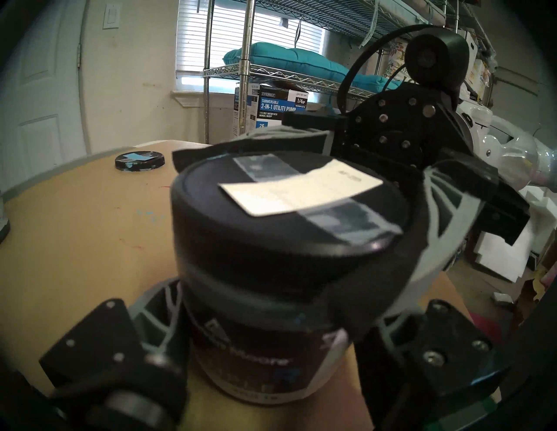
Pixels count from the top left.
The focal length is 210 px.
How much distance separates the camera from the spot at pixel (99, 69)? 67.6 cm
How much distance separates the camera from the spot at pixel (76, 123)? 74.0 cm
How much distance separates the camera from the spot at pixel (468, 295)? 116.5 cm
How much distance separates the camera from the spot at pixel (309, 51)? 72.5 cm
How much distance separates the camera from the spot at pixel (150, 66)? 78.0 cm
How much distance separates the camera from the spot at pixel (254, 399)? 7.1 cm
